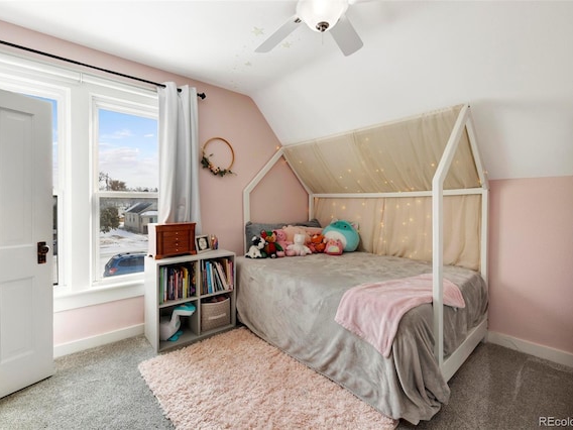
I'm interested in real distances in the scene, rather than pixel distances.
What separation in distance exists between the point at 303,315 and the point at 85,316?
5.82ft

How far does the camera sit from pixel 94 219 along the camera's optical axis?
94.5 inches

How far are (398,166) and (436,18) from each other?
1.22 m

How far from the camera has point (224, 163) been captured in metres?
3.06

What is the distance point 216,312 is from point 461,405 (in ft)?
6.18

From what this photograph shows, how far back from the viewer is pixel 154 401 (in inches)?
66.1

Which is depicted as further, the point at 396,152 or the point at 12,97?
the point at 396,152

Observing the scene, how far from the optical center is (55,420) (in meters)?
1.52

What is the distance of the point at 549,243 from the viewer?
2.21 m

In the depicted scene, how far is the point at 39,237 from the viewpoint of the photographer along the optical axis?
1.87m

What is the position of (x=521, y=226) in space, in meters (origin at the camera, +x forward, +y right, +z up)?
(2.33, 1.89, -0.09)

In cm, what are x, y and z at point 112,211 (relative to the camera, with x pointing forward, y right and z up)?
(253, -157, 3)

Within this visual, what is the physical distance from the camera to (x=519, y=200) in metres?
2.34

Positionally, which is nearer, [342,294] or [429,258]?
[342,294]

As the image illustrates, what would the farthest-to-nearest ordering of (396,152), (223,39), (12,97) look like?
(396,152)
(223,39)
(12,97)

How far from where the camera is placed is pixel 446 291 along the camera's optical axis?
1.91 meters

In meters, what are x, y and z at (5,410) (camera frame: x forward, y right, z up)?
(1.59, -1.60, -1.11)

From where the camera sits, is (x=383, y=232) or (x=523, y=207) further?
(x=383, y=232)

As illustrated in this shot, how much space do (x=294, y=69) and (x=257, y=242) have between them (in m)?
1.69

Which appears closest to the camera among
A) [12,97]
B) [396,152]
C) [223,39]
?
[12,97]

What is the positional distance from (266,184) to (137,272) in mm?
1676

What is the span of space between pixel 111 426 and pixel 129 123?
233 centimetres

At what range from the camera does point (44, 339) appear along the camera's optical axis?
73.8 inches
